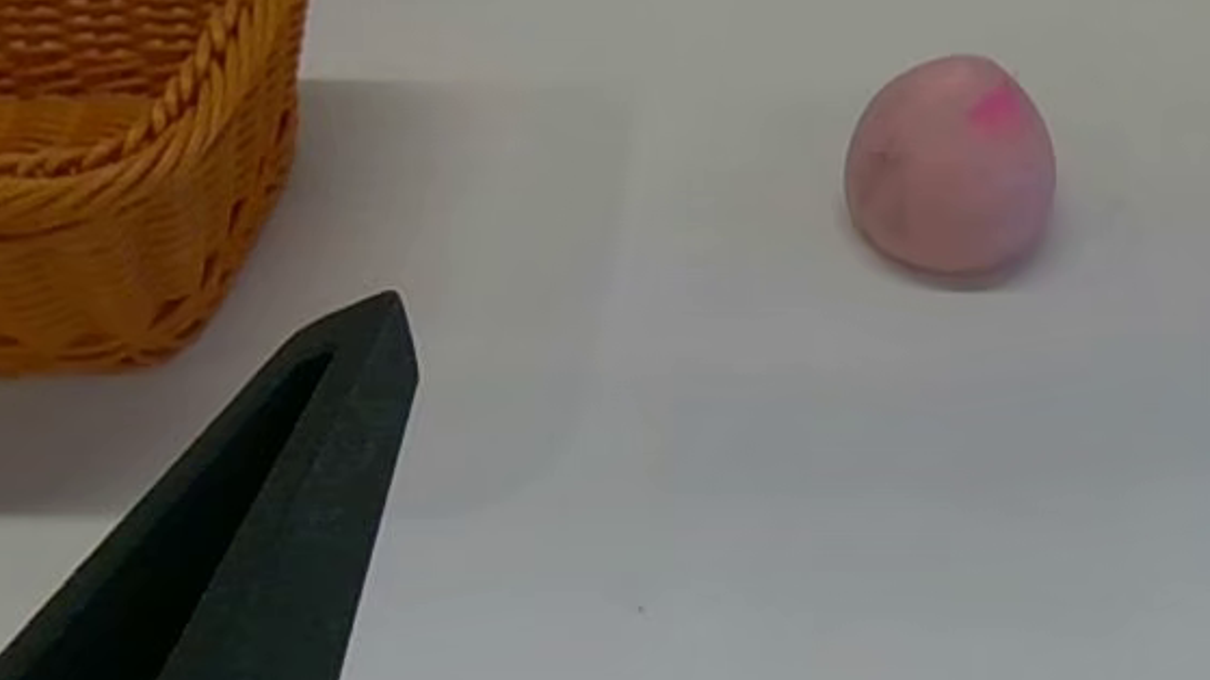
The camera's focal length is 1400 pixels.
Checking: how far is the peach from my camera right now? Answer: 37.3cm.
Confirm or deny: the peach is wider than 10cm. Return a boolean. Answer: False
